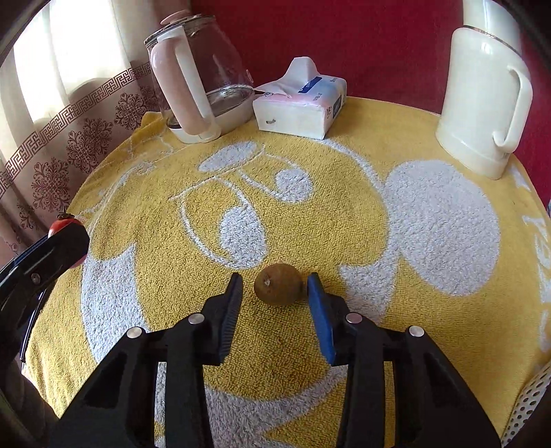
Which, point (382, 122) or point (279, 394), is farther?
point (382, 122)

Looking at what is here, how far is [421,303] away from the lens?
105 mm

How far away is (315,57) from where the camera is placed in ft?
1.797

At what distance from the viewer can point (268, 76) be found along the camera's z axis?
0.664 m

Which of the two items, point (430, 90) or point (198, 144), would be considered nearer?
point (198, 144)

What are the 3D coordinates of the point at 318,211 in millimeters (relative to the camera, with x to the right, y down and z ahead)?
(35, -11, 159)

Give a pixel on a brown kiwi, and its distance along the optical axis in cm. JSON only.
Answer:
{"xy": [278, 283], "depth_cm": 11.2}

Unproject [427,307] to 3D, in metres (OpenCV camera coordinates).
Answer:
(0.100, 0.053, 0.102)

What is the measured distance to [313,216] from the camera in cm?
15.8

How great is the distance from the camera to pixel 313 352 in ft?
0.341

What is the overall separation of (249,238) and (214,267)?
3.4 centimetres

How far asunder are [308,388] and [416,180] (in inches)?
7.66

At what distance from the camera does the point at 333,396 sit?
0.278 feet

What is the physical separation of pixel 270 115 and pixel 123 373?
270 mm

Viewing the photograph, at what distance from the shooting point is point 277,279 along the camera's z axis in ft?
0.372

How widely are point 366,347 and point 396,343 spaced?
1.8cm

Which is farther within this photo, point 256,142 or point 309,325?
point 256,142

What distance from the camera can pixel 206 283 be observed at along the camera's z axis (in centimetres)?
14.2
